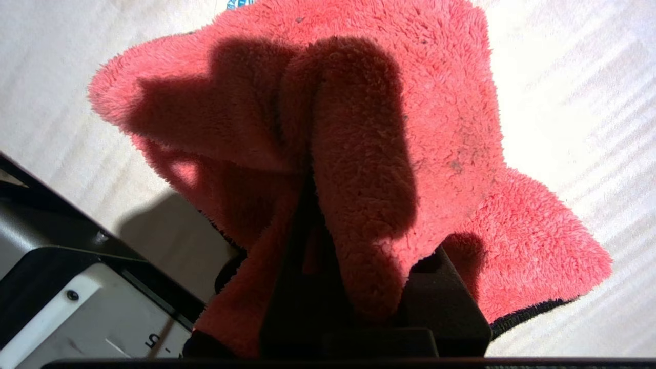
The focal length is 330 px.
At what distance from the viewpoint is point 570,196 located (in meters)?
0.140

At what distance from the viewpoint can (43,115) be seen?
0.120 meters

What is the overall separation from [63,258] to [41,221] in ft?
0.108

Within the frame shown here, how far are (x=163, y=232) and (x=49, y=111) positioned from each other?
0.060 metres

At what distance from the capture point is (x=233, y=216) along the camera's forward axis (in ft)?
0.390

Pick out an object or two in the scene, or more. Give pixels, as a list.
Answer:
- fluffy red cloth [451, 128]

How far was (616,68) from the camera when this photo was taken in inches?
5.10

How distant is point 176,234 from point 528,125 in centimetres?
14.9

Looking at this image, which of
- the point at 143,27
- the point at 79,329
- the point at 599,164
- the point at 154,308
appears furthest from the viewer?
the point at 154,308

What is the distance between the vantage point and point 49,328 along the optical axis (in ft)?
0.755

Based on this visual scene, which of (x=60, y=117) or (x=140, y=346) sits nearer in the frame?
(x=60, y=117)

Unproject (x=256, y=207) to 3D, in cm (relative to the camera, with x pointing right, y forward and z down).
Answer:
(-2.7, 12.1, 0.8)

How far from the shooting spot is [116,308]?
0.787 feet

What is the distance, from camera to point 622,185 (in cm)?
14.0

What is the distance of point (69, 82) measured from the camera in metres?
0.118

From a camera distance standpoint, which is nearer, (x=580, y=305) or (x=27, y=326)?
(x=580, y=305)

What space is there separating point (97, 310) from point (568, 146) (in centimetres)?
29.6

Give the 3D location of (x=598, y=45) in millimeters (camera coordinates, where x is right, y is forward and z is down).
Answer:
(105, 127, -55)
